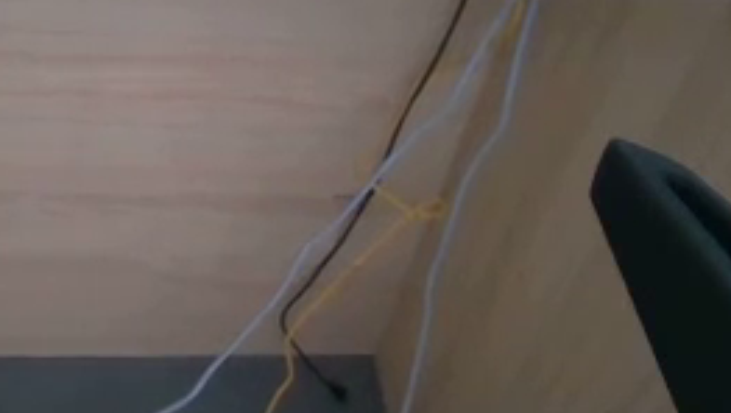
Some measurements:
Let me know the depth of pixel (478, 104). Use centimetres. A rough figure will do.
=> roughly 97cm
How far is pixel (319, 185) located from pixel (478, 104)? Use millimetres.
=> roughly 193mm
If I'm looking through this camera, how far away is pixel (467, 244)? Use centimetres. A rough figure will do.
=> roughly 102cm
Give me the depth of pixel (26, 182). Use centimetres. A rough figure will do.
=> roughly 94cm
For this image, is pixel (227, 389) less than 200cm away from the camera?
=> yes
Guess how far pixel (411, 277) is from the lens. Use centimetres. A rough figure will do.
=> roughly 116cm
